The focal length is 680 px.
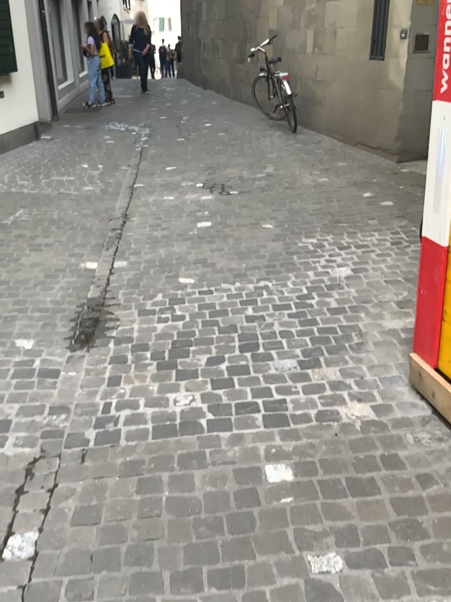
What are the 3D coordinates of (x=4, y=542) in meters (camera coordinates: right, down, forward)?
(-0.69, 0.75, 2.12)

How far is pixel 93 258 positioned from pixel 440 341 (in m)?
2.54

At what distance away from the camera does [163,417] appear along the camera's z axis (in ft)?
8.95

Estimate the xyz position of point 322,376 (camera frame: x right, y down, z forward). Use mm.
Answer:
(415, 323, 2949)

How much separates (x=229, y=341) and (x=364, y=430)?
94 cm

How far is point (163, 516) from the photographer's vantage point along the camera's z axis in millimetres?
2197

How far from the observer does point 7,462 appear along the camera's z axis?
97.8 inches

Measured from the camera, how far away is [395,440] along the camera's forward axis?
2498 millimetres

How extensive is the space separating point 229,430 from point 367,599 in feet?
2.98

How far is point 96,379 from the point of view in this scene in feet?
9.98

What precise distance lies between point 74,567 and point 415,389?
150cm

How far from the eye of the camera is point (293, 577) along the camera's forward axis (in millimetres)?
1934

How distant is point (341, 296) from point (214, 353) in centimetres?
91

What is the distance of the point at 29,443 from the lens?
8.52ft

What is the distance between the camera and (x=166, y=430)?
2645 mm

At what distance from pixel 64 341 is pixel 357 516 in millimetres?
1803

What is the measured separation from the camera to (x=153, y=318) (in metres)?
3.60

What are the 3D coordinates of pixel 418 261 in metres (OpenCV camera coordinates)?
(0.72, -0.15, 2.58)
